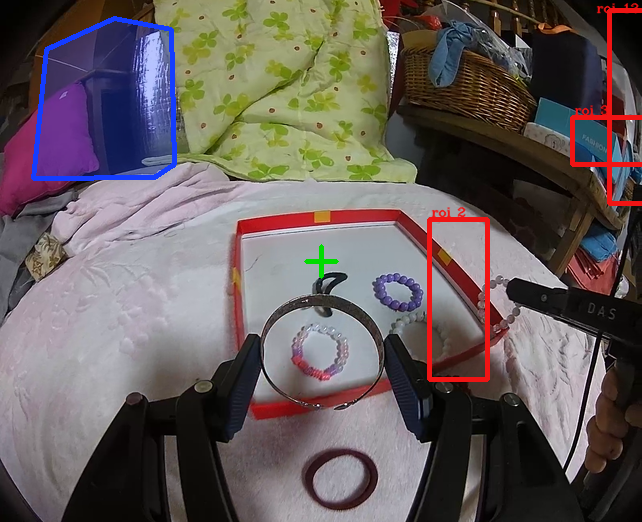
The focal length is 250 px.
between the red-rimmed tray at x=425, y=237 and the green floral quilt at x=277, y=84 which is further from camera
The green floral quilt.
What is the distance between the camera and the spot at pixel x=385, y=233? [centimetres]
37.7 cm.
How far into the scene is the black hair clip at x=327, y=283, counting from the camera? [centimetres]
27.8 cm.
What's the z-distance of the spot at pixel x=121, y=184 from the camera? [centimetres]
40.4 cm.
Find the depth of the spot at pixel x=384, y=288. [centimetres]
26.7 cm.
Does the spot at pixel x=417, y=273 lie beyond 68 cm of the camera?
Nope.
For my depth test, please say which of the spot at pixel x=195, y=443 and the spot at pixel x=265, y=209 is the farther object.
The spot at pixel x=265, y=209.
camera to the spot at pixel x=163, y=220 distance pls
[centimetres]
40.1 cm.
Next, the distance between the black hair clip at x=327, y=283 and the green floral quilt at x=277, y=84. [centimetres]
74.3 cm.
